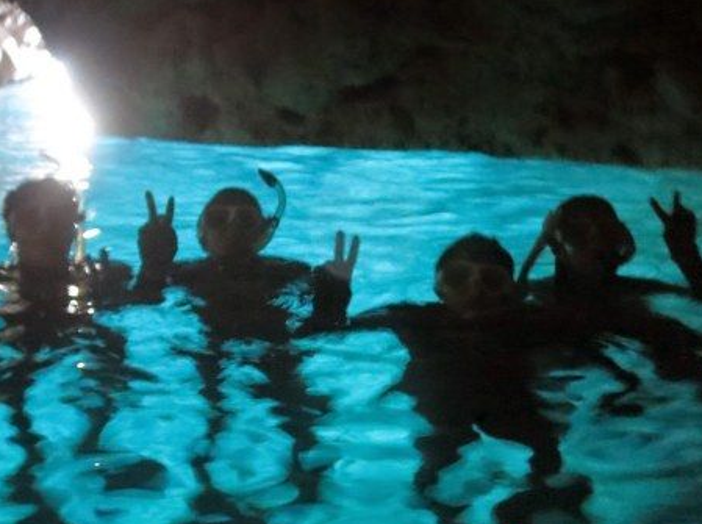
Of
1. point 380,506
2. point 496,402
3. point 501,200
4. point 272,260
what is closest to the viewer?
point 380,506

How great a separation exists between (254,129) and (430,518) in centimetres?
219

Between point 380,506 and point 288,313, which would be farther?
point 288,313

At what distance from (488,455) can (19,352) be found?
7.45 feet

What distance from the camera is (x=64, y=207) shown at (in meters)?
5.00

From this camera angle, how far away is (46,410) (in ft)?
14.5

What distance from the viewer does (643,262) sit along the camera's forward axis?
6977 mm

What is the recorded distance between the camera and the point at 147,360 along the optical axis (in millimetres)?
4978

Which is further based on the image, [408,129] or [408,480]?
[408,129]

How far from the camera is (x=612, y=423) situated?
4302 millimetres

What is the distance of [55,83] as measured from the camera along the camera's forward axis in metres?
17.8

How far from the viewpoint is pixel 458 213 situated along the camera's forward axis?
27.5 feet

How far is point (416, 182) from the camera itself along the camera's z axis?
30.1ft

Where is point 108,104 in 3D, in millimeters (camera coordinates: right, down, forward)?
(-1191, -778, 5270)

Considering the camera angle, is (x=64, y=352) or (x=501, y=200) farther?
(x=501, y=200)

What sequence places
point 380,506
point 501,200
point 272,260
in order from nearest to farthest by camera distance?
point 380,506, point 272,260, point 501,200

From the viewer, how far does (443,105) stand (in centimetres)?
489

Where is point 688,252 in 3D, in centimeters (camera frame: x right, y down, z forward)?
(144, -4, 480)

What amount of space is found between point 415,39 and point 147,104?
4.38ft

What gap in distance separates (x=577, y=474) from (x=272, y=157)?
7051 mm

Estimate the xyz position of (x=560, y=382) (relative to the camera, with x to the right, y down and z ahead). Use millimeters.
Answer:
(873, 506, 4641)

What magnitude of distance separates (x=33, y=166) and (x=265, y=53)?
620 cm

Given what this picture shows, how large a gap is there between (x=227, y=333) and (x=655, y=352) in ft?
6.36
